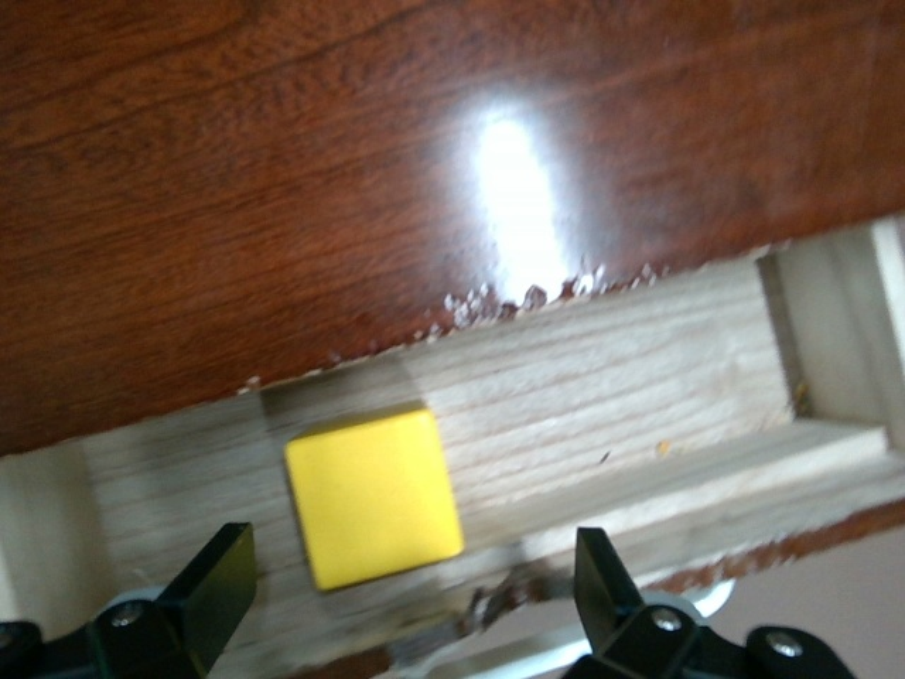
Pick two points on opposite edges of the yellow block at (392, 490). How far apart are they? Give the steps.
Actual span ≈ 5.1 cm
Opposite edges: (297, 513), (448, 478)
Span in the image = sqrt((448 - 297)^2 + (513 - 478)^2) = 155 px
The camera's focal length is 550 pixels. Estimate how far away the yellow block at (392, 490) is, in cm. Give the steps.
Distance = focal length * actual span / span in the image = 550 * 5.1 / 155 = 18.1 cm
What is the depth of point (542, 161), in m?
0.150
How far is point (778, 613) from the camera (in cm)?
29.9
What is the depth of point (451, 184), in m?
0.148
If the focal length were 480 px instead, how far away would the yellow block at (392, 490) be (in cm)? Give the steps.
Distance = focal length * actual span / span in the image = 480 * 5.1 / 155 = 15.8 cm
